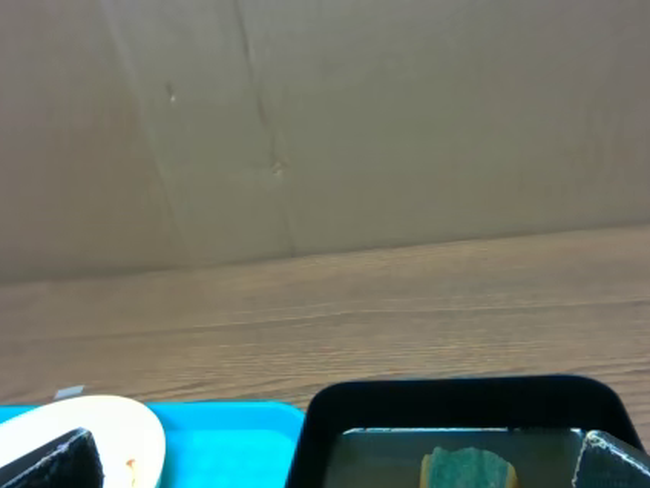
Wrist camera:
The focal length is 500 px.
Prompt: Do I correct left or right to get aligned with the white plate at pixel (x=123, y=427)?
Response: left

Prompt: Advance the TCP 300 mm along its approach direction: would it remain short of the white plate at pixel (x=123, y=427)?
Response: no

